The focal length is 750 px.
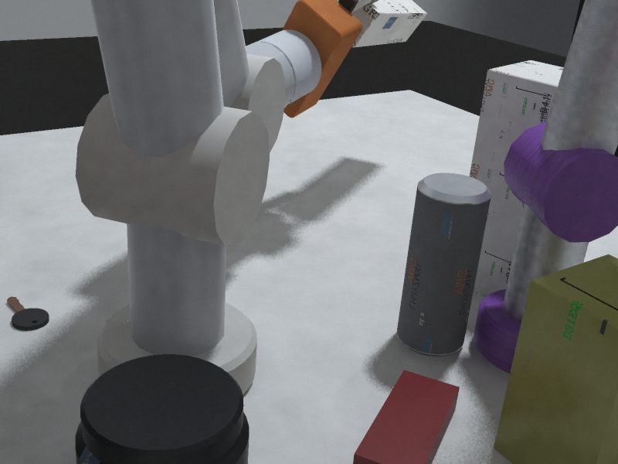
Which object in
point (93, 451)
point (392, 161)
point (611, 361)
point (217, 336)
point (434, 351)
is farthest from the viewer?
point (392, 161)

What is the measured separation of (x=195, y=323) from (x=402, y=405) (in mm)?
145

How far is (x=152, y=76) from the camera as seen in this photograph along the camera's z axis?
39.7cm

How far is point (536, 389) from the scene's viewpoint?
44.6cm

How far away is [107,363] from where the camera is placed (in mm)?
489

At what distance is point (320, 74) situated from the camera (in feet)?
2.289

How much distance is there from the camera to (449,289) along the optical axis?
549 mm

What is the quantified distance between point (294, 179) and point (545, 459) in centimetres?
51.5

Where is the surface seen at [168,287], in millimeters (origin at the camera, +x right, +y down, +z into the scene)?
(-89, 35, 472)

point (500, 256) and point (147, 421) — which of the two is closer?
point (147, 421)

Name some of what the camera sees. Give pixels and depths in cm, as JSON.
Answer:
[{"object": "key", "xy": [27, 316], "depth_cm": 58.2}, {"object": "box", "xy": [388, 22], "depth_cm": 79.3}, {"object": "can", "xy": [442, 262], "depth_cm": 54.0}]

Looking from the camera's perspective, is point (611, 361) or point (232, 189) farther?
point (232, 189)

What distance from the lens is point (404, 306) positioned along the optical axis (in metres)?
0.576

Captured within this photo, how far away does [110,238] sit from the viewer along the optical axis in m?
0.722

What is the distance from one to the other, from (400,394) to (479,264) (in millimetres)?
204

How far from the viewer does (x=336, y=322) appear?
2.013 feet

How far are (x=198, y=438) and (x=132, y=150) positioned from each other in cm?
17.8

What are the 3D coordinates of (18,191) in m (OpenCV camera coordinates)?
(-0.313, -0.044, 0.809)
